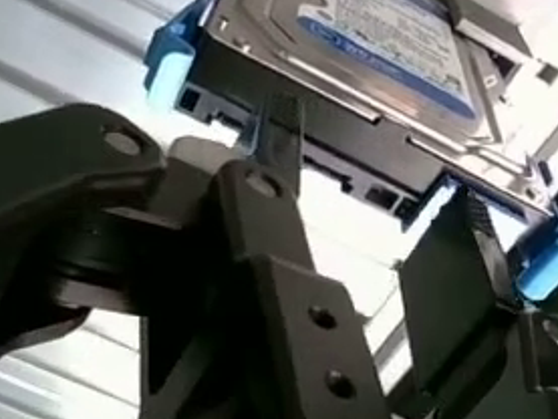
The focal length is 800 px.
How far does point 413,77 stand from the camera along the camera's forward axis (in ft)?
0.75

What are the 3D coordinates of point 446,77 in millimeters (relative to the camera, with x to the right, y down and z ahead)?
(52, -41, 245)

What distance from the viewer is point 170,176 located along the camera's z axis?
11.6cm

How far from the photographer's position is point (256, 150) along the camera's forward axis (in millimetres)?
132

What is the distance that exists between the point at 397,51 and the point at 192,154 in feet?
0.43

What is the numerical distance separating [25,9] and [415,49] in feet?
0.60

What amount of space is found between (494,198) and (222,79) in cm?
7.5

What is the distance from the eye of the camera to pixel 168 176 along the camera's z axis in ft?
0.38

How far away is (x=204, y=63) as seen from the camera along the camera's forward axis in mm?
190

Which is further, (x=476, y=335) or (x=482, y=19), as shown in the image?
(x=482, y=19)

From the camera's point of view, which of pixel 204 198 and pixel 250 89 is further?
pixel 250 89

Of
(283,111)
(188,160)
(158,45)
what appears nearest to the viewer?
(188,160)

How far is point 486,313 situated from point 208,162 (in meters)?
0.05

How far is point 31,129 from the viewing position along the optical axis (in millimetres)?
102

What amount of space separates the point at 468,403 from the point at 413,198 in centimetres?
9.0

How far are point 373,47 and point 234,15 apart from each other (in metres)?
0.05

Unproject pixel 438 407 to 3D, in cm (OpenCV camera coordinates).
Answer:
(2.6, 3.2, 12.8)

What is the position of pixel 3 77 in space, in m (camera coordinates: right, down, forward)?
(-0.124, -0.059, 0.367)

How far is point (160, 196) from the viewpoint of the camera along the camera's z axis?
4.43 inches

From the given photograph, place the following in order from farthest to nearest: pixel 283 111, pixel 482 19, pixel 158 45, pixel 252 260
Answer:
pixel 482 19, pixel 158 45, pixel 283 111, pixel 252 260

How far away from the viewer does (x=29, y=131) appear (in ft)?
0.33

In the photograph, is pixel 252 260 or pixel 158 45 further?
pixel 158 45

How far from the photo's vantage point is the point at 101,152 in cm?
10.5
